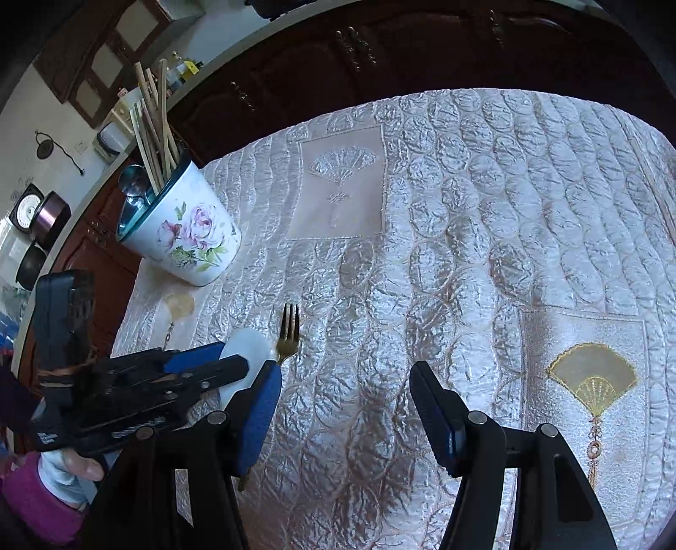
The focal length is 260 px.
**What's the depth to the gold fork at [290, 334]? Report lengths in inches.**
7.3 inches

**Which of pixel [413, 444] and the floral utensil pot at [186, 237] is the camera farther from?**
the floral utensil pot at [186, 237]

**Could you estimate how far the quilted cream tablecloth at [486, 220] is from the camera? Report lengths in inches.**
6.4 inches

